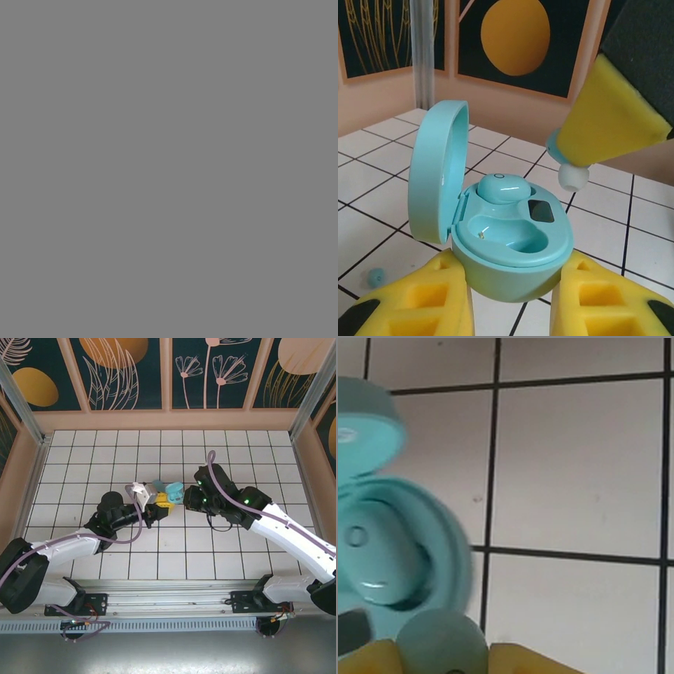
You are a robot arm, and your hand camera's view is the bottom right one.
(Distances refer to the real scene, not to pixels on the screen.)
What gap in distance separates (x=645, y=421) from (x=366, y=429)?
242 millimetres

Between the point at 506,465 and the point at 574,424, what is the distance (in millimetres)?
47

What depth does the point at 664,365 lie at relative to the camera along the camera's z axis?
32.1 centimetres

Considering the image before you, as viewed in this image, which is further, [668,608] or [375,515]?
[668,608]

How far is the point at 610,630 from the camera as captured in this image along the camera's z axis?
1.059 feet

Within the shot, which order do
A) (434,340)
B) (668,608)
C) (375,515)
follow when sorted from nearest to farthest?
1. (375,515)
2. (668,608)
3. (434,340)

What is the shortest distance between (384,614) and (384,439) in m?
0.034

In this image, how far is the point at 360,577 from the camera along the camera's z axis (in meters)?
0.111

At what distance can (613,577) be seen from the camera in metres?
0.324

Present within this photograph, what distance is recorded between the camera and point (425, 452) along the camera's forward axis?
0.373 metres

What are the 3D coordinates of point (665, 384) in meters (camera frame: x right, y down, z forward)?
(0.085, -0.066, 0.320)

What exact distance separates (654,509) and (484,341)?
0.478ft

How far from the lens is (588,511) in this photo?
0.332m

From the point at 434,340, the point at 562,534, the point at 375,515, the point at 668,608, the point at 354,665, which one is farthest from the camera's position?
the point at 434,340

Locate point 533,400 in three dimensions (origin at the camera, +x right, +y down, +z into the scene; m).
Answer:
(0.016, -0.063, 0.348)

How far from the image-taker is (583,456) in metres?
0.335

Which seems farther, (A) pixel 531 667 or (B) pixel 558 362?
(B) pixel 558 362

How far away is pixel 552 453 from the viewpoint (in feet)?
1.119

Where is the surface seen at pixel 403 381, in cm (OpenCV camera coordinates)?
(-6.9, -8.4, 38.4)

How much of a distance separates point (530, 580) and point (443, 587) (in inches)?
9.04

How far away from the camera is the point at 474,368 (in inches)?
14.33

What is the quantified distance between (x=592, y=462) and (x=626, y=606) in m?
0.080
